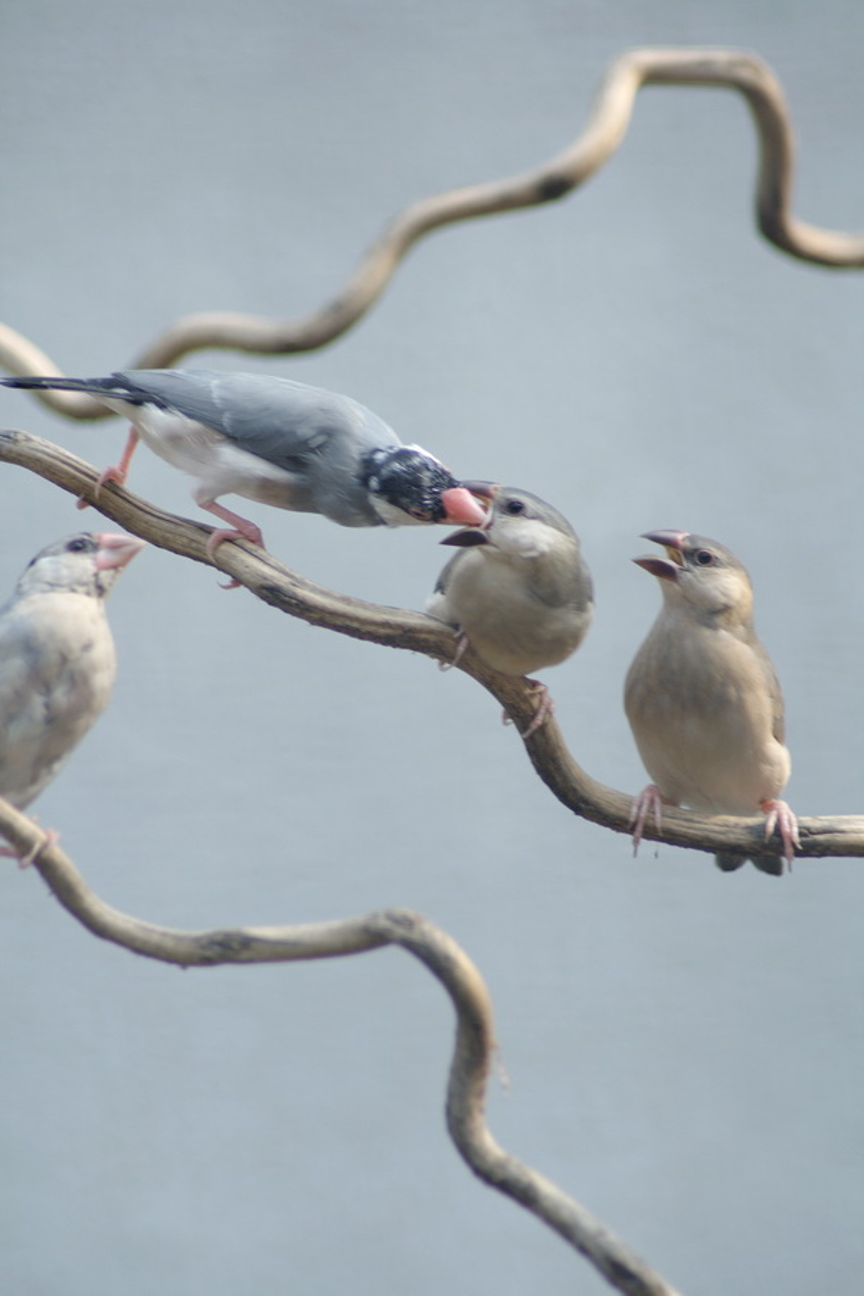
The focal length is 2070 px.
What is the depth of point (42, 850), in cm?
54.0
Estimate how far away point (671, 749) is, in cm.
61.9
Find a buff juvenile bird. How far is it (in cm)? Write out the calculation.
Pixel: (516, 589)
Edges: (504, 488), (533, 730)
Apparent size = sqrt((533 - 504)^2 + (730 - 488)^2) = 244 px
True size ≈ 6.6 cm
Distance = focal length * true size / apparent size = 2070 * 6.6 / 244 = 56.0 cm
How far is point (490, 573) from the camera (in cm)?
56.3
